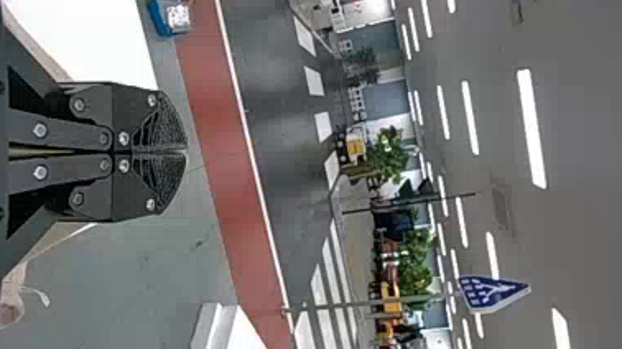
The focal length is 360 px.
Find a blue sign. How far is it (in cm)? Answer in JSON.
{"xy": [491, 293], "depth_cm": 273.8}
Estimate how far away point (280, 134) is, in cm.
435.5
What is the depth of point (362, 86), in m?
11.961
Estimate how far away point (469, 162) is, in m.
6.992
